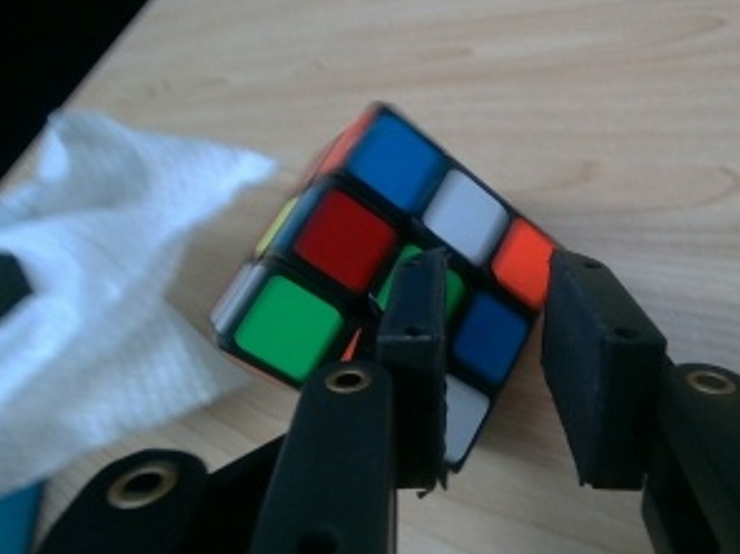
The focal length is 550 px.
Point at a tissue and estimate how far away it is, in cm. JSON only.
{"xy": [38, 384], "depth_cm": 13.0}
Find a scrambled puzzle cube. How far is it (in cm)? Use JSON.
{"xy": [390, 201], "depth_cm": 10.8}
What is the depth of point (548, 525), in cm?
12.6
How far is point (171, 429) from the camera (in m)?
0.201
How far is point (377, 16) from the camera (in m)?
0.285
